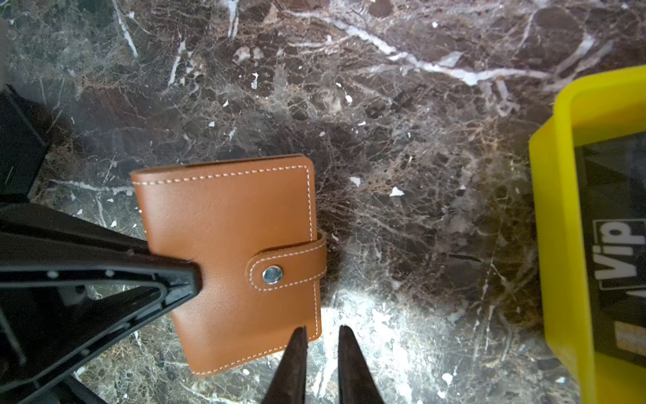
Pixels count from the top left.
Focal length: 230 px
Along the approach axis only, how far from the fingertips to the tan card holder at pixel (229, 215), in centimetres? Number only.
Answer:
3.1
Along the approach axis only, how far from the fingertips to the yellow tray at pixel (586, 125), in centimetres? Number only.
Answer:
5.5
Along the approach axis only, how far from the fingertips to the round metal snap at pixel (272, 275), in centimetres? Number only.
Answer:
2.6
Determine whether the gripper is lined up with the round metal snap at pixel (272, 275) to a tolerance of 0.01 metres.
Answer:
no
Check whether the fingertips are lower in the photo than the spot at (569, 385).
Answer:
no
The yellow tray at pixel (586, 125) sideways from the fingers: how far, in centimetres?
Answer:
right 13.3
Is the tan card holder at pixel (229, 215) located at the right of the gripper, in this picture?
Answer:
no
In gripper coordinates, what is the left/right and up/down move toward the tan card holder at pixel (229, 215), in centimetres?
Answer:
left 4.0 and up 3.8
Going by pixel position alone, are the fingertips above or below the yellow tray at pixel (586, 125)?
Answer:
below
